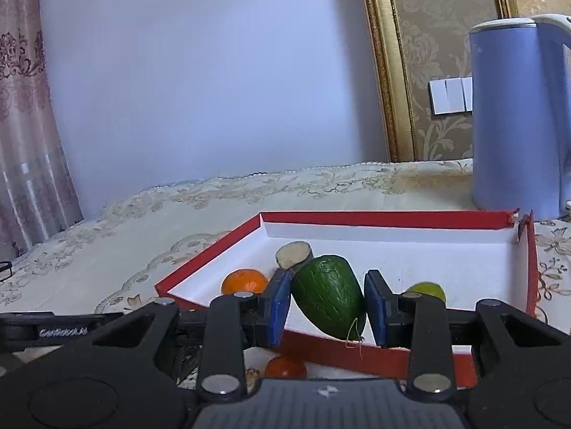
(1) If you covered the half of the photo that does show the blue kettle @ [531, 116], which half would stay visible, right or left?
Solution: left
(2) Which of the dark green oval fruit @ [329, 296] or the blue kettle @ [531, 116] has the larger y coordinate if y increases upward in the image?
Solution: the blue kettle
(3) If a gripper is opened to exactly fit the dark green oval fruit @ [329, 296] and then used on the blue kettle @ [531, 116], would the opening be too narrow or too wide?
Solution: too narrow
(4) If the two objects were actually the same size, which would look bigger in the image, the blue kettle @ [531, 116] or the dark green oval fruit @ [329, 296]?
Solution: the dark green oval fruit
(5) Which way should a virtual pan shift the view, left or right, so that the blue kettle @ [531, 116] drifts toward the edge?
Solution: left
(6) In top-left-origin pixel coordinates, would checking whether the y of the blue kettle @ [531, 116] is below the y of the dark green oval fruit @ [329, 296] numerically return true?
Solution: yes
